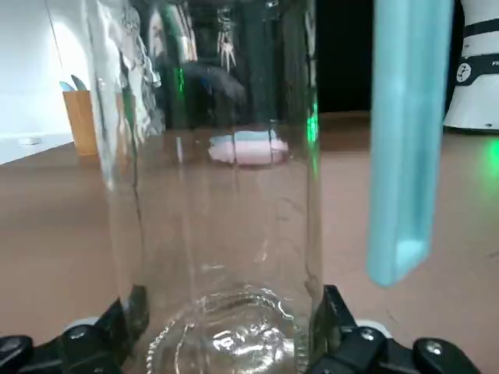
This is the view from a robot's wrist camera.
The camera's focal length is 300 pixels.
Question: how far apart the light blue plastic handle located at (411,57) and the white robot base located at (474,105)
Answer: 671 millimetres

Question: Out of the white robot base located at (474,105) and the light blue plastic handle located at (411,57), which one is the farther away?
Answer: the white robot base

